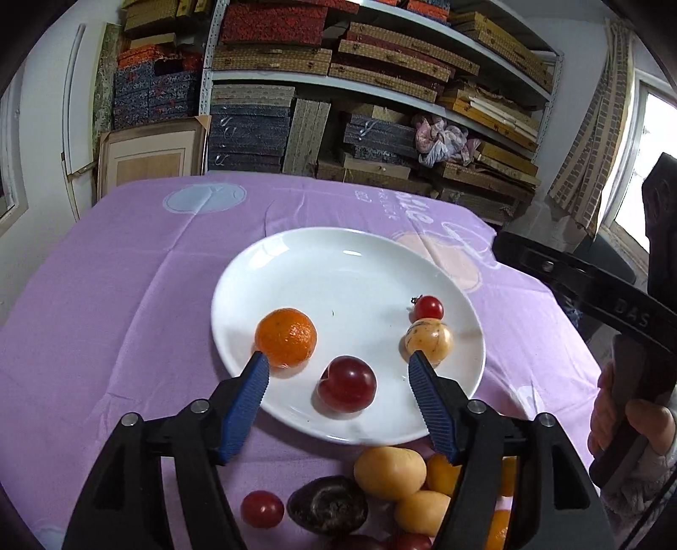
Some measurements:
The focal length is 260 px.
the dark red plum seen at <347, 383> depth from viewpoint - 161 mm
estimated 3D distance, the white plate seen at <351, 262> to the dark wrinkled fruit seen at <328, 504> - 259 mm
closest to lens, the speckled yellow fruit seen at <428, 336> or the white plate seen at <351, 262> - the speckled yellow fruit
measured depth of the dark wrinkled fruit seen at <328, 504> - 116 mm
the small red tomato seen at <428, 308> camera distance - 252 mm
